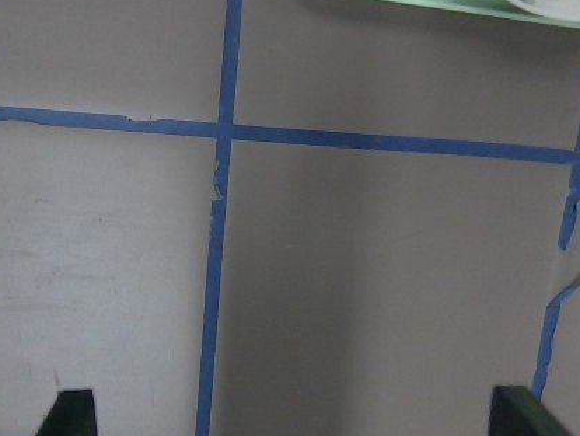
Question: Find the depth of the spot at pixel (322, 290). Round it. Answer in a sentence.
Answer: From the viewpoint of this photo, the spot at pixel (322, 290) is 45 cm away.

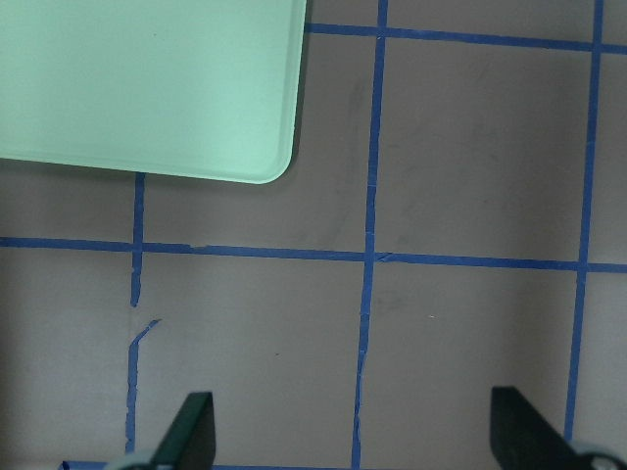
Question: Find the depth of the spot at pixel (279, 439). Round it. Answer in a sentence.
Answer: From the viewpoint of this photo, the spot at pixel (279, 439) is 48 cm away.

